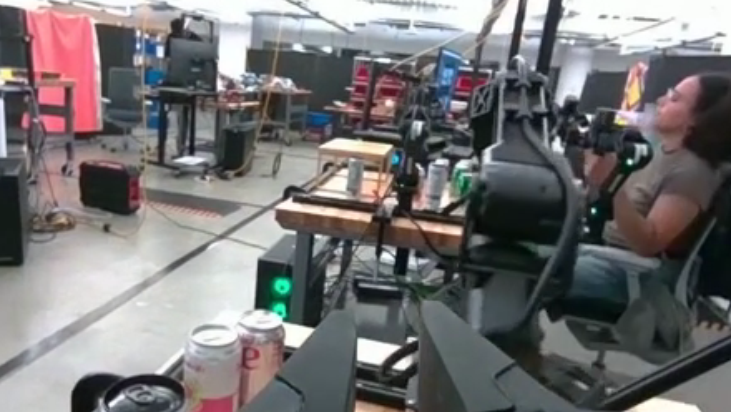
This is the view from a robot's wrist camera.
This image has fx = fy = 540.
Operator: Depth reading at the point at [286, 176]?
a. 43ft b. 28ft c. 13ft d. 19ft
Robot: d. 19ft
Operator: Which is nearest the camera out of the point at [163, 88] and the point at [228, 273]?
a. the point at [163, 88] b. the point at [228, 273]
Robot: b. the point at [228, 273]
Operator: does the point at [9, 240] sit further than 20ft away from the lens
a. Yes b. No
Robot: b. No
